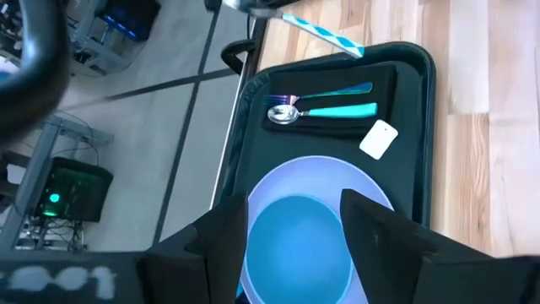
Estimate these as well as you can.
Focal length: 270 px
The TCP must translate sideways to align with the flat black rectangular napkin near (384, 86), by 15.8 cm to the right.
You point straight at the blue round bowl near (297, 247) after moving 2.6 cm to the right and 20.8 cm down.
The forward offset of the blue round bowl near (297, 247) from the gripper's fingertips along the gripper's axis is 23.3 cm.
